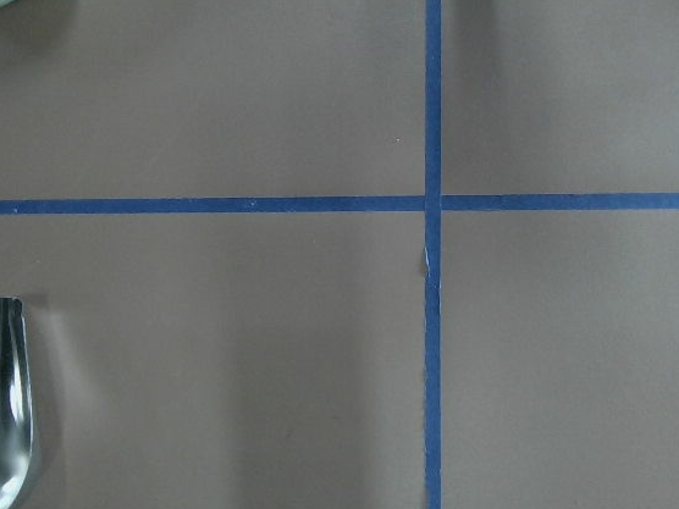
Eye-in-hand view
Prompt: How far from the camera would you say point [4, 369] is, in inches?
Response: about 14.9 inches

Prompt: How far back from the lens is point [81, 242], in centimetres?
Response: about 39.1 centimetres

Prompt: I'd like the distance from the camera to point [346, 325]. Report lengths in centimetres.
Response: about 36.6 centimetres

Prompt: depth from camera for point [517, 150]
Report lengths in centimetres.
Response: about 35.3 centimetres

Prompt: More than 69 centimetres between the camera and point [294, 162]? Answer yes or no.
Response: no

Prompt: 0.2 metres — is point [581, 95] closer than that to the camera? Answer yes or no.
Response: no

